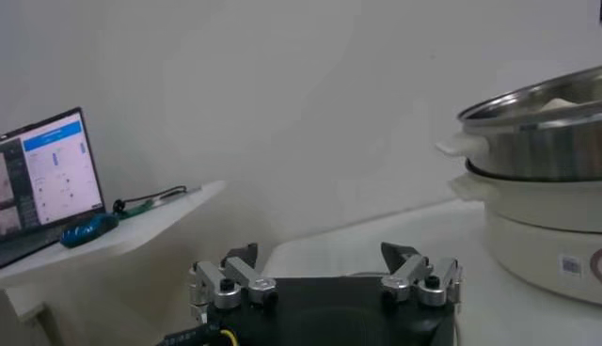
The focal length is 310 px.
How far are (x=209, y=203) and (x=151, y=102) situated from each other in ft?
0.965

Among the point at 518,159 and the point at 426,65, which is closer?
the point at 518,159

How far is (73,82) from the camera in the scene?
0.802 meters

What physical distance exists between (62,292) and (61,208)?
0.478 metres

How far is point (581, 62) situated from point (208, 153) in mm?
841

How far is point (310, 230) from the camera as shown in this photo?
2.631ft

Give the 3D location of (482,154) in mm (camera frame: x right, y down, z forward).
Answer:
(221, -29, 377)

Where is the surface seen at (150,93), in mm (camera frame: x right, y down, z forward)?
(-379, -213, 778)

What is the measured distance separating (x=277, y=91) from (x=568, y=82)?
1.764ft

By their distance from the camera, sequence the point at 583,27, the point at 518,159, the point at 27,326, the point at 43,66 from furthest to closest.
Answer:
the point at 27,326 > the point at 43,66 > the point at 583,27 > the point at 518,159

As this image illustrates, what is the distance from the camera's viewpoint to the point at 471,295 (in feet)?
1.329

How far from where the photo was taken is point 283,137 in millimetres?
754

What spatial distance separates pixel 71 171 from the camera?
0.696 m

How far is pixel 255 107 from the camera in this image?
0.748m

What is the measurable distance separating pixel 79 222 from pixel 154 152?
36.8cm

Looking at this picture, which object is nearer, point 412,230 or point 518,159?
point 518,159

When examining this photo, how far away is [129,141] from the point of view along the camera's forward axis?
818mm

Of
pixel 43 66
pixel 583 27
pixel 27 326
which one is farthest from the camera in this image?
pixel 27 326

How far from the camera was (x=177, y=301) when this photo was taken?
36.53 inches

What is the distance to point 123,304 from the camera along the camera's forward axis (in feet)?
3.173

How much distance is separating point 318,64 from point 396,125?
226mm

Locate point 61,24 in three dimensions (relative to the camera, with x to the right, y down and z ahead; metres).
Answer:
(-0.601, -0.384, 0.772)
